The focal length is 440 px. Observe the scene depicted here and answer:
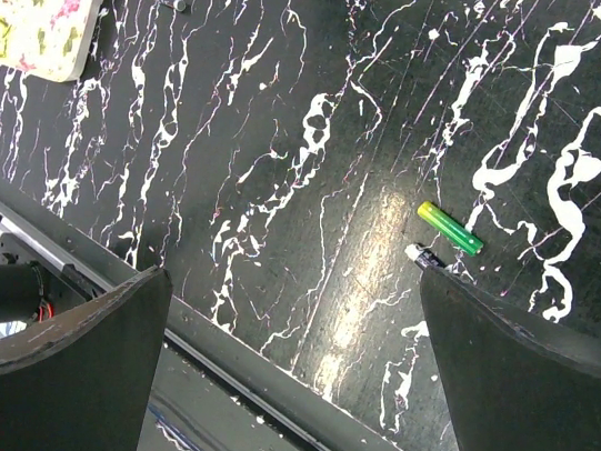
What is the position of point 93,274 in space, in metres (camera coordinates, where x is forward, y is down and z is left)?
(0.458, 0.052, 0.218)

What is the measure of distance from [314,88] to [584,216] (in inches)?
7.69

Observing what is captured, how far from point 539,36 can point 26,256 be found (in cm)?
54.2

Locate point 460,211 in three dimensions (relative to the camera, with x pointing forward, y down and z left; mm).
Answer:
(265, -8, -98)

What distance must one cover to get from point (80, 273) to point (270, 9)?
33.2 centimetres

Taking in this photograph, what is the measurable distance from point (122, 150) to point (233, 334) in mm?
222

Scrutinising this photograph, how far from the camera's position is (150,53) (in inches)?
16.60

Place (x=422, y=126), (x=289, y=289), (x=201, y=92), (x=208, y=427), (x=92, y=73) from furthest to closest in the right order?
(x=92, y=73) → (x=201, y=92) → (x=208, y=427) → (x=289, y=289) → (x=422, y=126)

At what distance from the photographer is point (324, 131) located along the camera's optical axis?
31.7 centimetres

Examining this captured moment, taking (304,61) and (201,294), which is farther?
(201,294)

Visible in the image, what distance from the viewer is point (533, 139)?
24.6 centimetres

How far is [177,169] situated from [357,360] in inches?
9.03

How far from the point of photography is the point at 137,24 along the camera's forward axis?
43.5 cm

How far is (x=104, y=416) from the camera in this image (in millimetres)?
100

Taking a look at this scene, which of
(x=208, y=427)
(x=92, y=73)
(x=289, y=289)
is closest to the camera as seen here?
(x=289, y=289)

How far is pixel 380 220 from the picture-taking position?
29.2 centimetres

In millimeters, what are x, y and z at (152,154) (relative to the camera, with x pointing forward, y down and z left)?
(412, -67, 140)

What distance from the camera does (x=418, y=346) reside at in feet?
0.901

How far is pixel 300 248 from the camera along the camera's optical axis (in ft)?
1.060

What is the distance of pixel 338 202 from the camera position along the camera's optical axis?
30.9 centimetres

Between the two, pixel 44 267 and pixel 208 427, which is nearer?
pixel 208 427

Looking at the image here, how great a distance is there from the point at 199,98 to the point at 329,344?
0.238 meters

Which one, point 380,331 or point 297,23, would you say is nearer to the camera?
point 380,331
